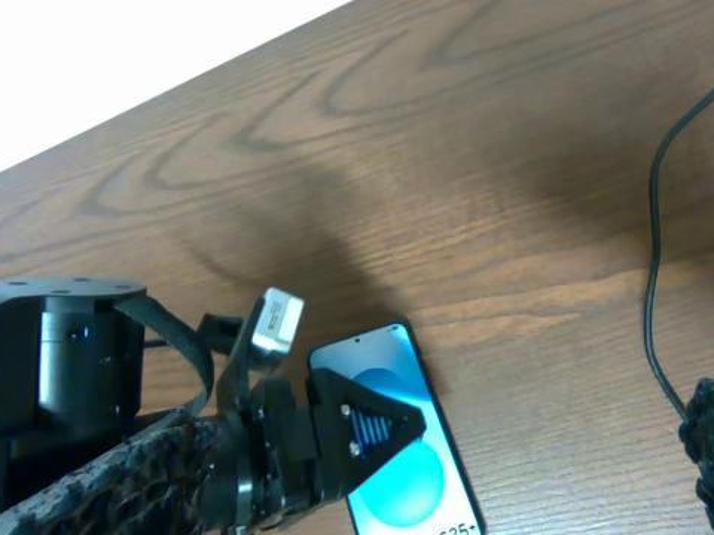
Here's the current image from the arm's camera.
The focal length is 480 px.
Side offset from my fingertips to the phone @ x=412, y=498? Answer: 1.0 cm to the left
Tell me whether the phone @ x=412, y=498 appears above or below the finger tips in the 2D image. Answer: below
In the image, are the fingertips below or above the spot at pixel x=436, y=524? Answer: above
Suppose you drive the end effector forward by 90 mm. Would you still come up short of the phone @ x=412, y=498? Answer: yes
